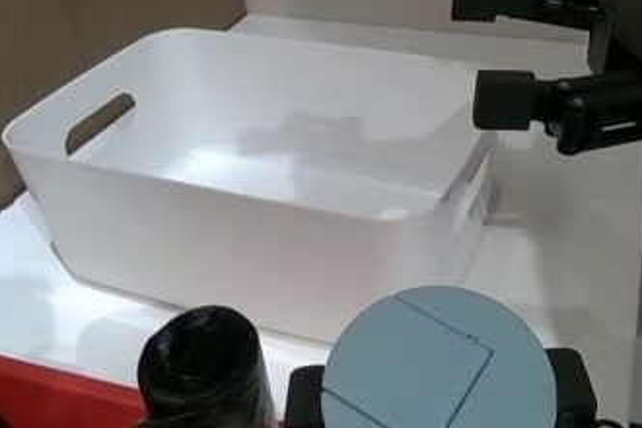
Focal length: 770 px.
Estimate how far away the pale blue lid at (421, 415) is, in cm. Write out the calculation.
Actual size ~ 4.8 cm
Edge pixels: (323, 415), (553, 415)
Apparent size = 553 - 323 = 230 px
Distance = focal length * actual size / apparent size = 770 * 4.8 / 230 = 16.1 cm
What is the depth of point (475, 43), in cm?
85.8
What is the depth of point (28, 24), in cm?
61.9
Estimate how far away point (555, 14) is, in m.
0.309
